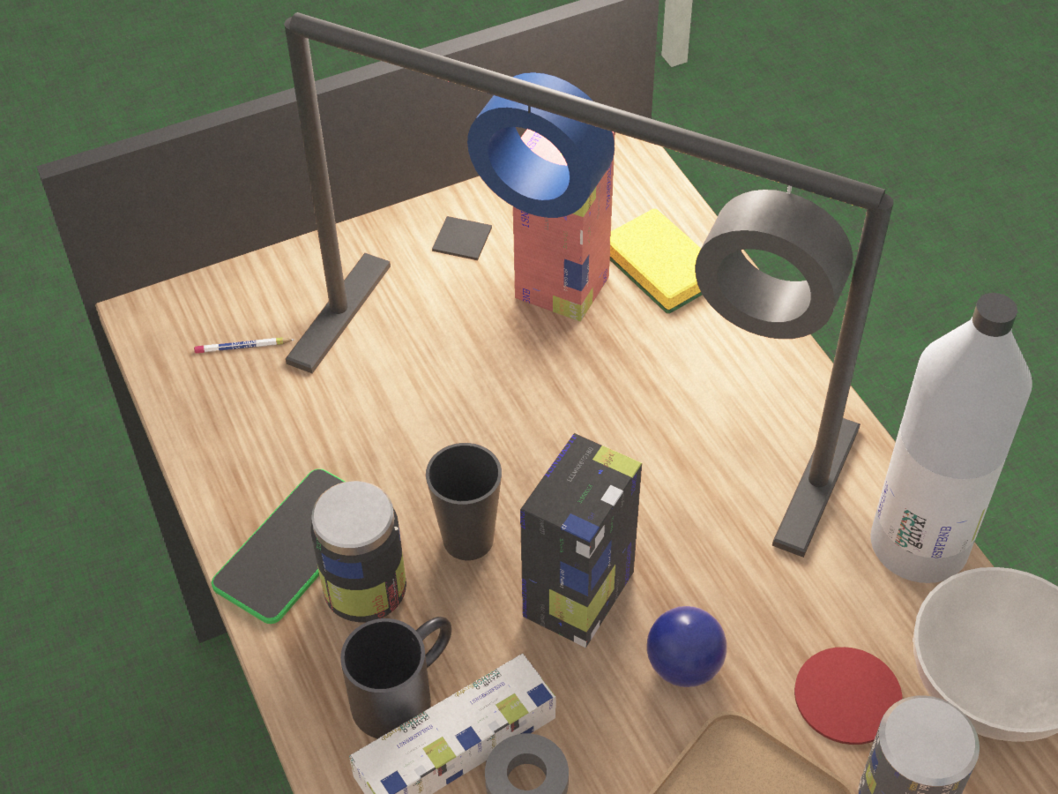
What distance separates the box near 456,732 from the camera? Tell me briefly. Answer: It's about 1.2 m away.
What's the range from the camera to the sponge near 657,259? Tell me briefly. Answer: Roughly 1.6 m.
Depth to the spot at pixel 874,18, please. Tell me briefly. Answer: It's 3.0 m away.
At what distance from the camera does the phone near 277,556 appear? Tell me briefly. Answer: It's 1.4 m away.
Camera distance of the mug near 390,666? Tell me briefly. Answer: The camera is 1.3 m from the mug near 390,666.
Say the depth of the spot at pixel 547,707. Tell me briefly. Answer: Roughly 1.3 m from the viewpoint.
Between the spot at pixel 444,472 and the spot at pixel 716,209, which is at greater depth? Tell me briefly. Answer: Looks like the spot at pixel 716,209.
